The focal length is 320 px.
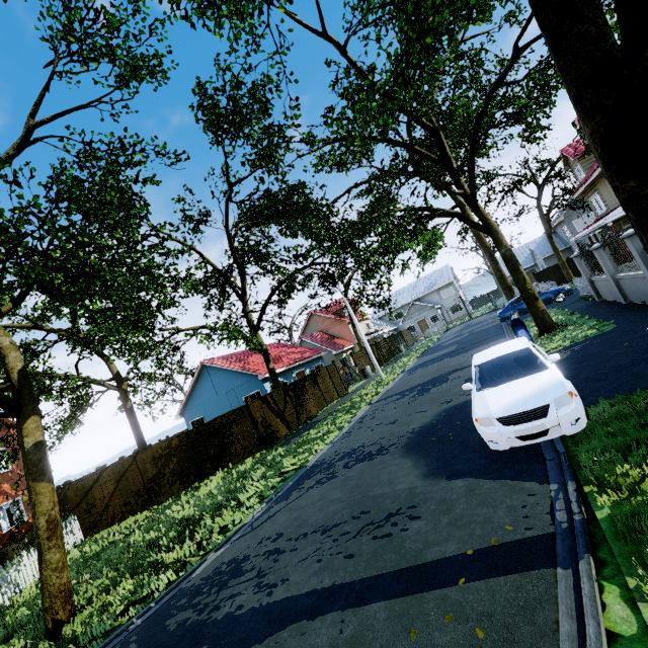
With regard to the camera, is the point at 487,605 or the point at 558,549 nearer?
the point at 487,605

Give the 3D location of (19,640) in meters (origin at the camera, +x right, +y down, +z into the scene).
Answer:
(-6.49, 6.75, 6.91)

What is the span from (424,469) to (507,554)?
296cm

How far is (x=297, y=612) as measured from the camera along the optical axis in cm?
420

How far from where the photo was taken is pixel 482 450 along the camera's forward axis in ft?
20.6

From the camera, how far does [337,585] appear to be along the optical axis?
171 inches

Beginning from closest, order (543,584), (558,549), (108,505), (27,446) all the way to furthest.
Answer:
(543,584) → (558,549) → (27,446) → (108,505)

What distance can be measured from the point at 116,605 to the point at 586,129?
1076 centimetres

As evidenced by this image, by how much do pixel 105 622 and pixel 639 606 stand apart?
26.4ft

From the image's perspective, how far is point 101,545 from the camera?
37.3ft

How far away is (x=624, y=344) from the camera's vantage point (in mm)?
8141

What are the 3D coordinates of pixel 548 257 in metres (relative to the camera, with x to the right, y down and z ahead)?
(27.97, -8.27, 40.41)

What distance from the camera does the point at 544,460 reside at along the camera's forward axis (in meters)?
5.11

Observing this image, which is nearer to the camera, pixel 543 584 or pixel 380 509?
pixel 543 584

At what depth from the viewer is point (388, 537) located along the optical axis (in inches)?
193

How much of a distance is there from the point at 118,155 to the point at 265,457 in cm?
1204

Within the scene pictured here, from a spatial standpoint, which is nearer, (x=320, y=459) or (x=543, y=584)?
(x=543, y=584)

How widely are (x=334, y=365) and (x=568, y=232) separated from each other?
32787 mm

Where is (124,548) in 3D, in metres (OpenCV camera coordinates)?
(-5.95, 6.67, 9.63)

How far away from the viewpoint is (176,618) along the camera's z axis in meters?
5.32

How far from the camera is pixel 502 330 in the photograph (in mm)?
21109

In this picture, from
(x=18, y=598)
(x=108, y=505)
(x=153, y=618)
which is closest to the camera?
(x=153, y=618)

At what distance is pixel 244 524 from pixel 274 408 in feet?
31.7
